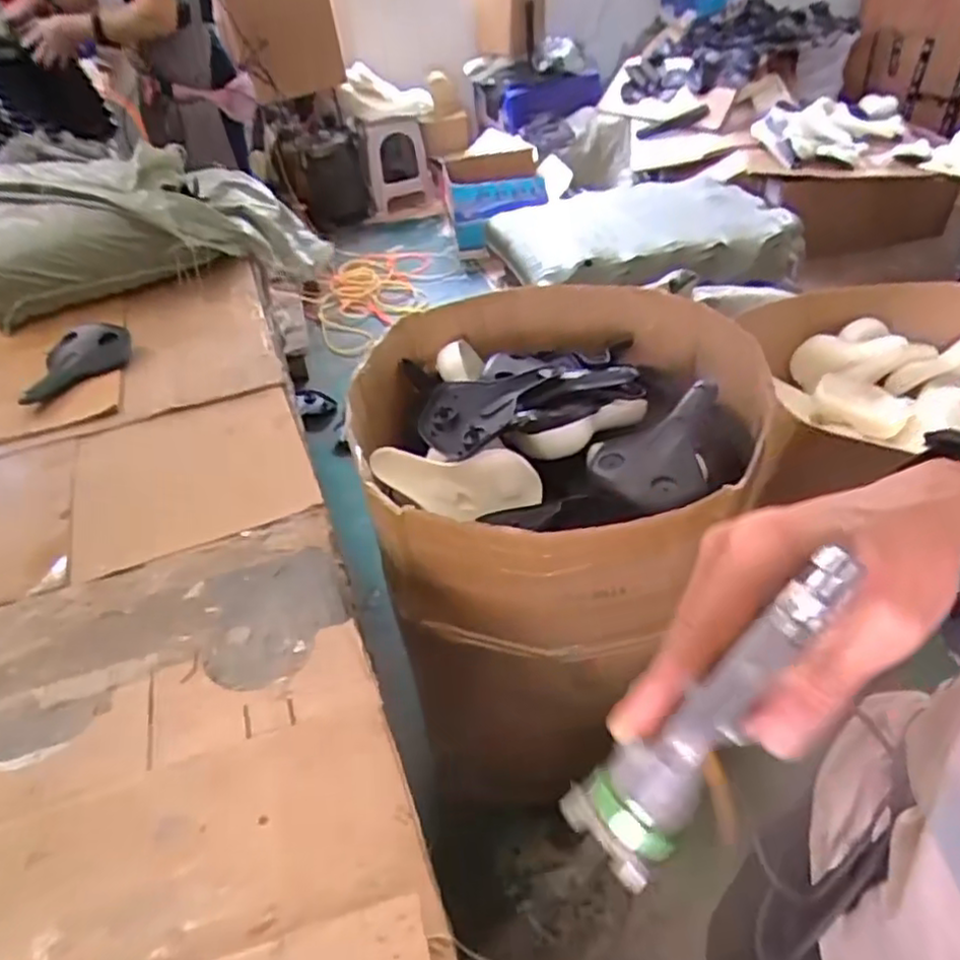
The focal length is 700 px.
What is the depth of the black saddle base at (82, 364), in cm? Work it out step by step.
Endpoints: (19, 399), (131, 347)
Physical size ≈ 23.8 cm
Size in pixels = √((131 - 19)² + (399 - 347)²) = 123 px
Distance from the camera = focal length × physical size / size in pixels = 700 × 23.8 / 123 = 135.4 cm
